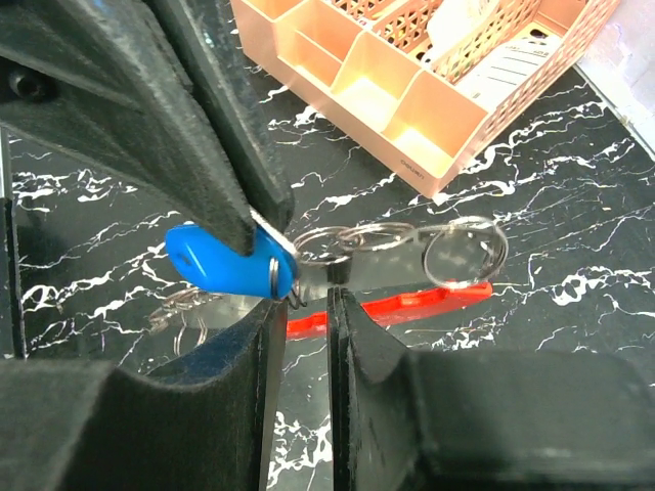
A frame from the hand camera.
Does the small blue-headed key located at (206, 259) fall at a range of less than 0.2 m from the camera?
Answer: Yes.
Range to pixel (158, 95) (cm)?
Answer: 7.2 cm.
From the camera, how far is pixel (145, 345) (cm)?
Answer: 38.3 cm.
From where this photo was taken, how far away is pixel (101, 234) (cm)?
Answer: 43.2 cm.
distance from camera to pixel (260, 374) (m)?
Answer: 0.091 m.
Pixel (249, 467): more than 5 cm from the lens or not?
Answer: Yes.
